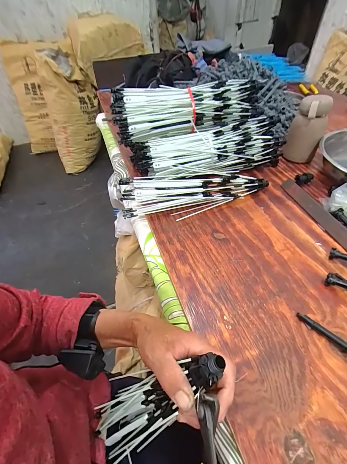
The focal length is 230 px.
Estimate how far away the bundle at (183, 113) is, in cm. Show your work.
Opposite edges: (108, 118), (257, 108)
Real size ≈ 32.8 cm
Size in pixels = √((257 - 108)² + (118 - 108)²) = 149 px
Depth = focal length · real size / size in pixels = 230 · 32.8 / 149 = 50.6 cm
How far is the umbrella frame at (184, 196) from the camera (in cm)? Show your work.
Opposite edges: (119, 190), (268, 184)
Real size ≈ 31.7 cm
Size in pixels = √((268 - 119)² + (190 - 184)²) = 149 px
Depth = focal length · real size / size in pixels = 230 · 31.7 / 149 = 48.9 cm
